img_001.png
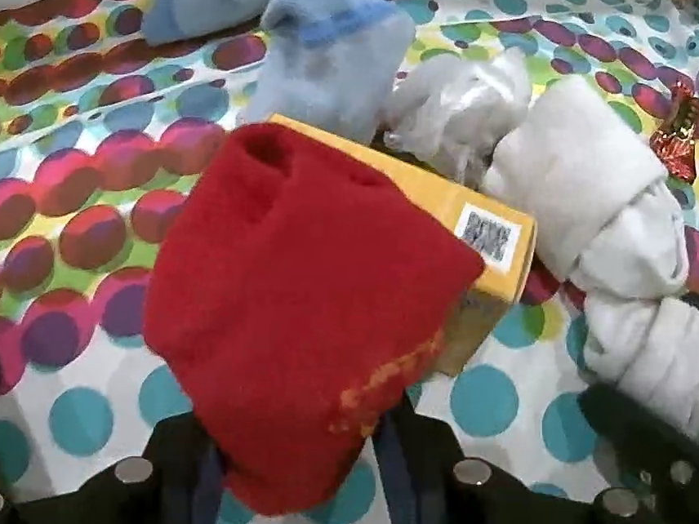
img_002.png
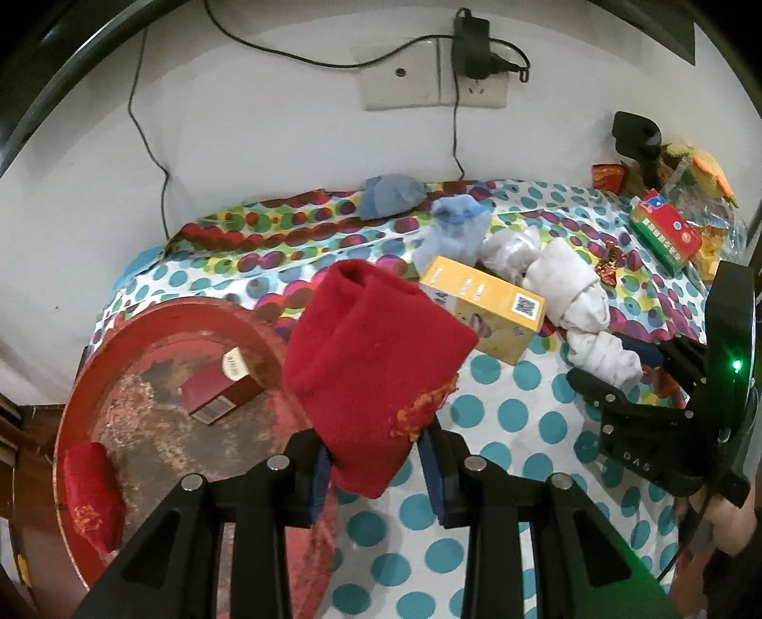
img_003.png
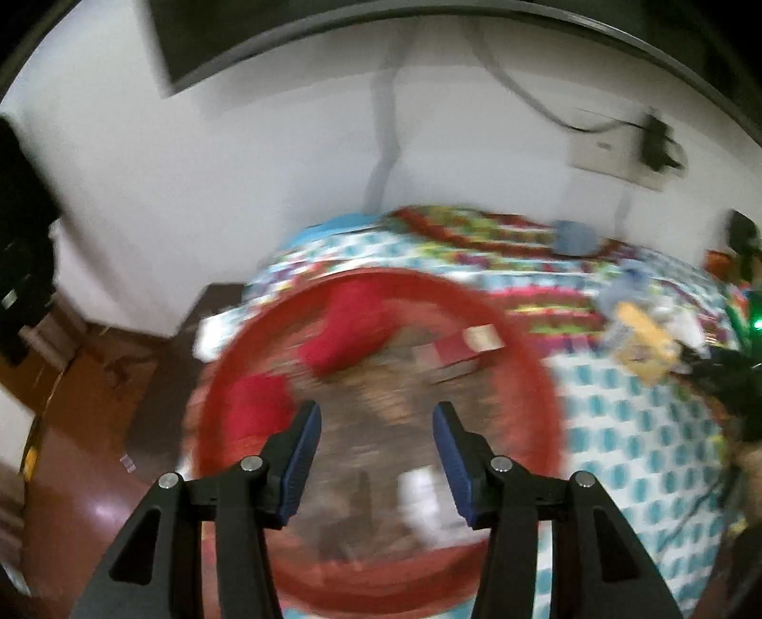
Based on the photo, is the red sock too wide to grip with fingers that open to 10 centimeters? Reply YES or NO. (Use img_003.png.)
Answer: NO
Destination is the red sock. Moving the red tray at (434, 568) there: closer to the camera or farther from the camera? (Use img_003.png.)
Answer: Farther
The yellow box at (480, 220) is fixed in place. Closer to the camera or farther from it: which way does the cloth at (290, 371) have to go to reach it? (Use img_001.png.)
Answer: Farther
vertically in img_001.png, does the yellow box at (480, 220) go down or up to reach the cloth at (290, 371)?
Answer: Down
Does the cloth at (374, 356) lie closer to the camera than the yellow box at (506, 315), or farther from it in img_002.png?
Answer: Closer
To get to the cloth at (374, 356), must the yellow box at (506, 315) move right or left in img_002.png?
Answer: Left
